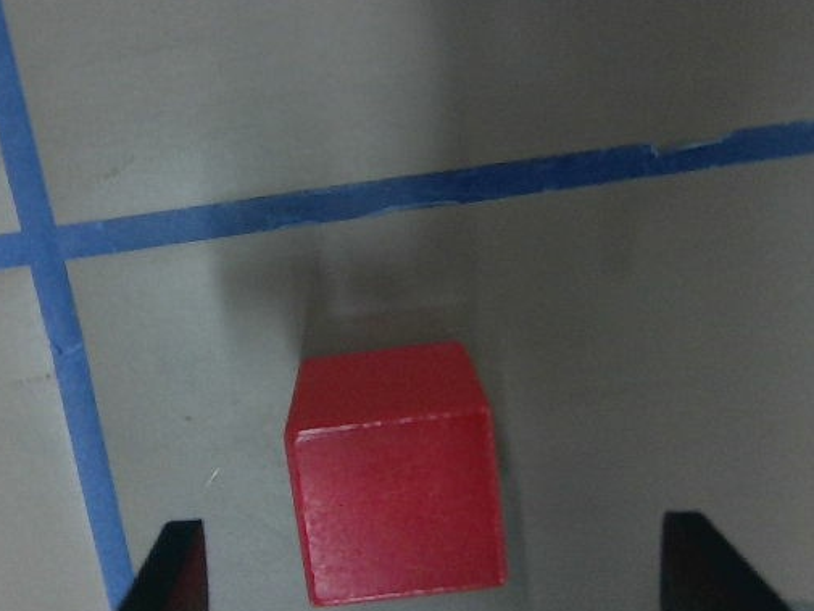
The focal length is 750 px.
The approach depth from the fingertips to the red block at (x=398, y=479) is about 0.019 m.
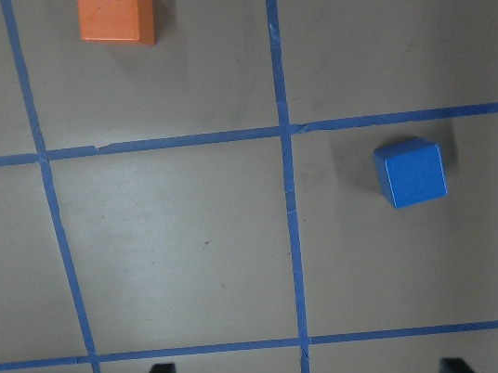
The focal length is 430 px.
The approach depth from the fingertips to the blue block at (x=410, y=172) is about 0.232 m.
